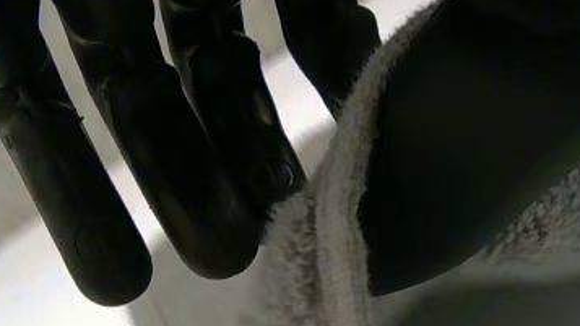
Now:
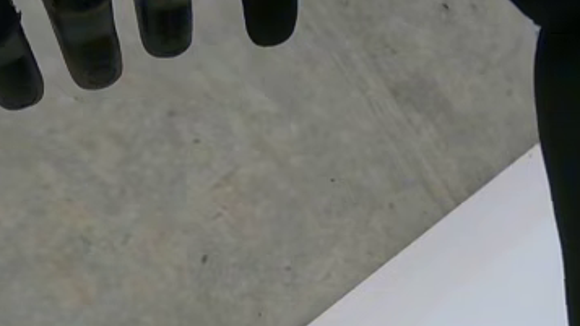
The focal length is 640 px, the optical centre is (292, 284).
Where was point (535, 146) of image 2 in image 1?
hidden
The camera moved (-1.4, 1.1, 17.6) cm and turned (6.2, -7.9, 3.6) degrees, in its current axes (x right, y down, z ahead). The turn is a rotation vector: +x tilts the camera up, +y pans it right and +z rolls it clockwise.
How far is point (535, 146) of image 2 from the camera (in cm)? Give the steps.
In image 1: hidden, so can't triangulate
Depth by eye ≈ 59.5 cm
